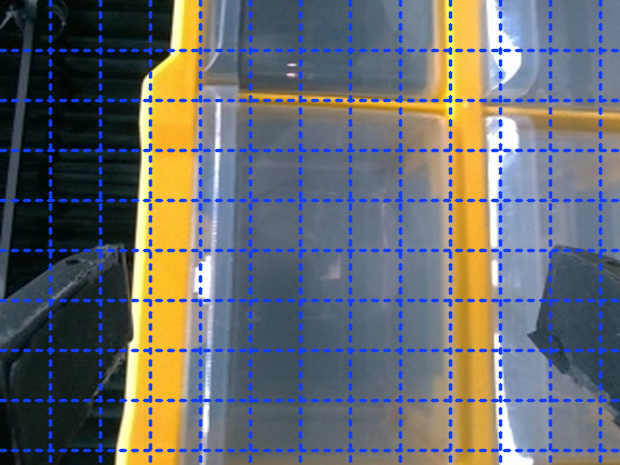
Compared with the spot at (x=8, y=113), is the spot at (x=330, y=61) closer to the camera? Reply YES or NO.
YES

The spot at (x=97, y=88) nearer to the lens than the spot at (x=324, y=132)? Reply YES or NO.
NO

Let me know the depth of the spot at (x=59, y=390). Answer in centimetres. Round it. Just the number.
6

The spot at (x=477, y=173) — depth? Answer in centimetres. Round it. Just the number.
14

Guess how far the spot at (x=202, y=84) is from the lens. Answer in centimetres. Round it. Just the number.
13

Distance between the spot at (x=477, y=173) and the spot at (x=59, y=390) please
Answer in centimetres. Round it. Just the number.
13

